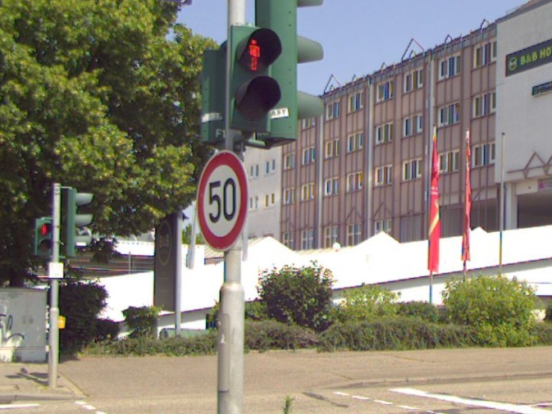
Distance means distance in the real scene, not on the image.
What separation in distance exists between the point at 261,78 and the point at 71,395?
367 inches

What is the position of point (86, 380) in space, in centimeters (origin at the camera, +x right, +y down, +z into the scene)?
(-335, 297, 1437)

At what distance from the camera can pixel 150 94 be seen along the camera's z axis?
748 inches

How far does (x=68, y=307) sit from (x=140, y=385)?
574 centimetres

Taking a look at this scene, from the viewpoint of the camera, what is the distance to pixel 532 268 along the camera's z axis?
3653 cm

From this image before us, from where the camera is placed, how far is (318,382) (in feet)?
47.5

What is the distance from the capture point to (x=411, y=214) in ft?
175

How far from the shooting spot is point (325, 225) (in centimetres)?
6363

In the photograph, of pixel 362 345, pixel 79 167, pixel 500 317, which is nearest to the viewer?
pixel 79 167

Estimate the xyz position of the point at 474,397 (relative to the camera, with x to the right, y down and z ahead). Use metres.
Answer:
(3.16, 2.90, 12.48)

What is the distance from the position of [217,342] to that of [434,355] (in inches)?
207

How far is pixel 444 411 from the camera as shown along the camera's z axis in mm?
10761

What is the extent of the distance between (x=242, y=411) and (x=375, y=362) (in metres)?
6.82

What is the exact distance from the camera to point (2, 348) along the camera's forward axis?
16997 millimetres

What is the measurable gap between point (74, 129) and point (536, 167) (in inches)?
1250

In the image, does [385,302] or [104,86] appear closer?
[104,86]

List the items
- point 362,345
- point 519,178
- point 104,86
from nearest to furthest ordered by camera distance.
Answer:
point 104,86 < point 362,345 < point 519,178

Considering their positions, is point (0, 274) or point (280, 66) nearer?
point (280, 66)

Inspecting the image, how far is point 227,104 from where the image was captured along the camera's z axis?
22092 mm

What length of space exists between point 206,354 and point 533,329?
11109 millimetres

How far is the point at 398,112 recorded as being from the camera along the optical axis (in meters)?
55.2

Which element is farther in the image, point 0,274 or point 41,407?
point 0,274

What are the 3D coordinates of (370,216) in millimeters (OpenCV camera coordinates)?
(6807, 627, 57613)
